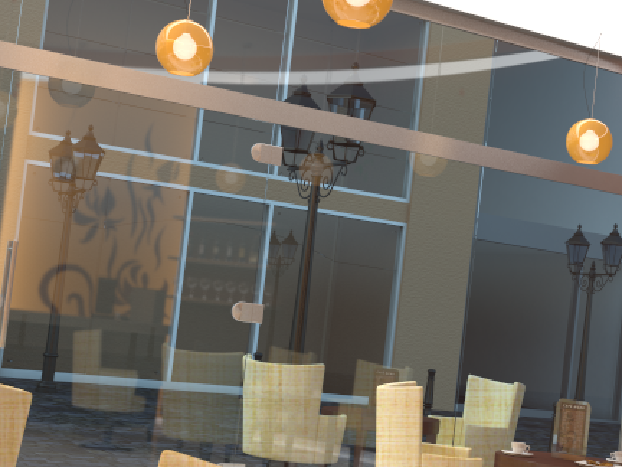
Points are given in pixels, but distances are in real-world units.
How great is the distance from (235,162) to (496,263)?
2104 millimetres

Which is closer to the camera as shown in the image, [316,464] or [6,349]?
[6,349]

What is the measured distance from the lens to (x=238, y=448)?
797 centimetres

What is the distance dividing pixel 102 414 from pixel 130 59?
6.85ft

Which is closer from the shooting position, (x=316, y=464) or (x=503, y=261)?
(x=316, y=464)

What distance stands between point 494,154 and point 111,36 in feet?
9.29

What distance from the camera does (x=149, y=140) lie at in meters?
7.71

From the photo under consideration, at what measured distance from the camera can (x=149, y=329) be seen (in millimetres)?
7704

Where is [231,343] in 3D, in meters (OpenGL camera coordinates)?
(-0.49, -0.68, -7.96)

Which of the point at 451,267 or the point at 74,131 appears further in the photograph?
the point at 451,267

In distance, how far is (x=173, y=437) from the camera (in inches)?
306

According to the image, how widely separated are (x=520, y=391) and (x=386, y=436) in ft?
8.43

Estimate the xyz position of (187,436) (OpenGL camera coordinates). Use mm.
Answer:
(-744, -1230, -7814)

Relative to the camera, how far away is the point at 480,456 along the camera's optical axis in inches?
348

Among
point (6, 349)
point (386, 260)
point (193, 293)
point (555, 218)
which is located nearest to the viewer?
point (6, 349)

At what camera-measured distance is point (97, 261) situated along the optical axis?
7.56 meters

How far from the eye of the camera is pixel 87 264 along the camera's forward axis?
7.53m

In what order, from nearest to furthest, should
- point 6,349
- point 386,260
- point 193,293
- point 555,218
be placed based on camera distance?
point 6,349
point 193,293
point 386,260
point 555,218

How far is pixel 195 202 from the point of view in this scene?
25.8ft

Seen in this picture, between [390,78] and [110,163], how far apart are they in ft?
6.66

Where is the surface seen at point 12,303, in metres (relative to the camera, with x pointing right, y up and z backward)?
(-1.67, -0.39, -7.32)

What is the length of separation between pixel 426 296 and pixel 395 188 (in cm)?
77

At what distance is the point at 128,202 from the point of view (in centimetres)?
765
